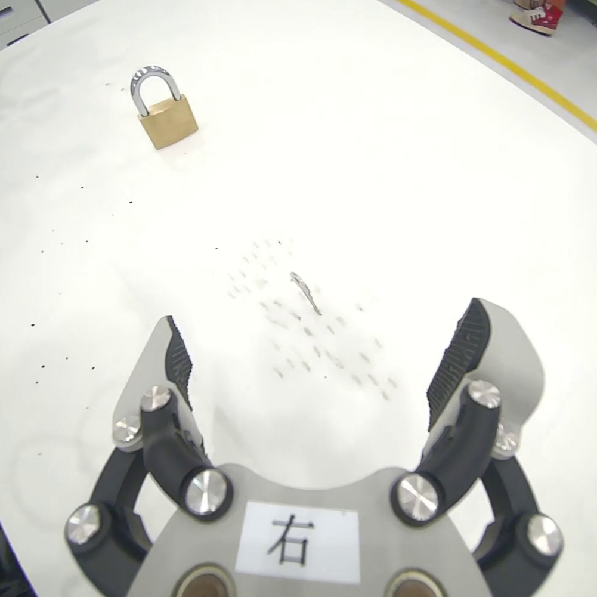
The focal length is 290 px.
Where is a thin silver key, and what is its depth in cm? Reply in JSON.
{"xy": [306, 293], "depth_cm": 20.7}
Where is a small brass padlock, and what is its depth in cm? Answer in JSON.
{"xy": [166, 117], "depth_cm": 23.8}
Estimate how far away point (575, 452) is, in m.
0.173
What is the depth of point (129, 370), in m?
0.191
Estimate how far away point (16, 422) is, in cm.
17.9
